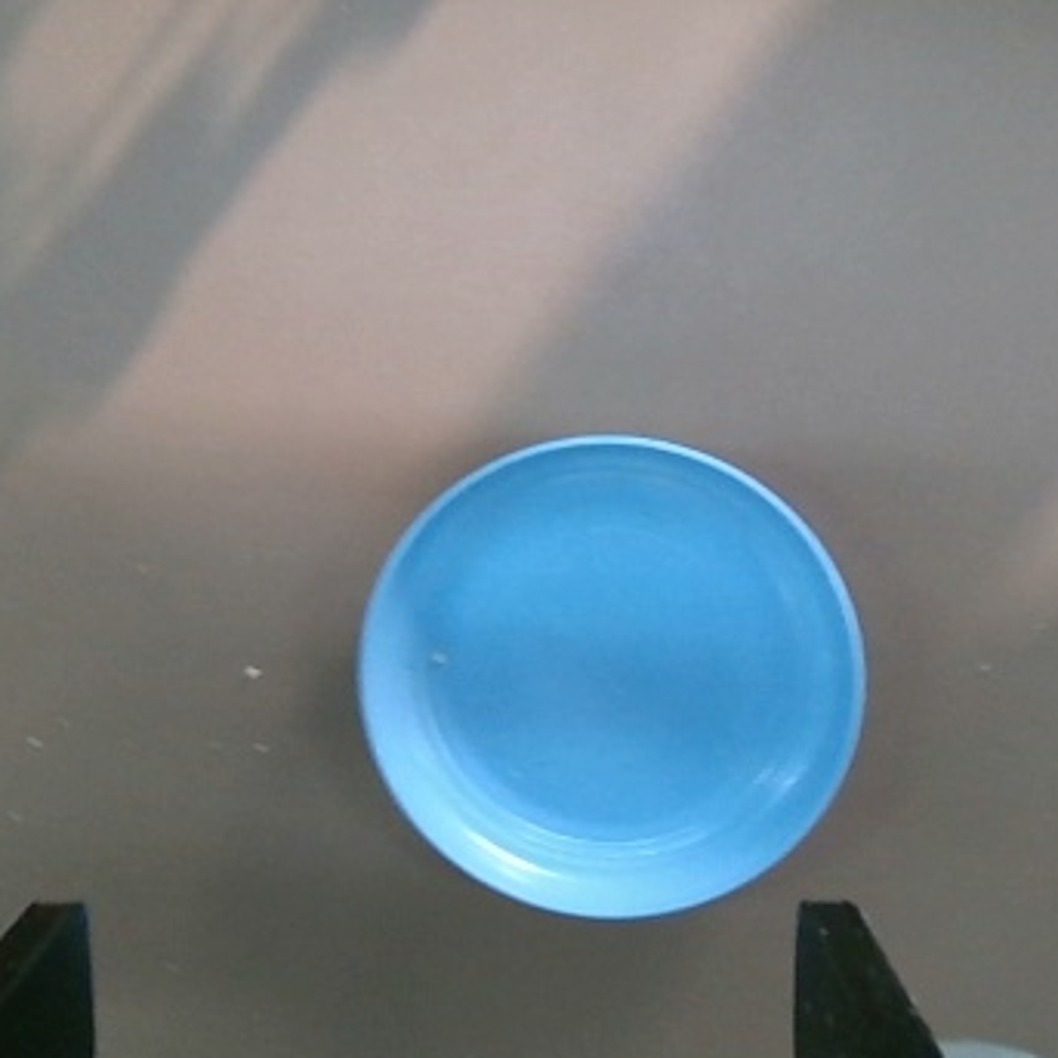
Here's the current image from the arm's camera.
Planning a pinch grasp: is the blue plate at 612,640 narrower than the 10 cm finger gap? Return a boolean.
False
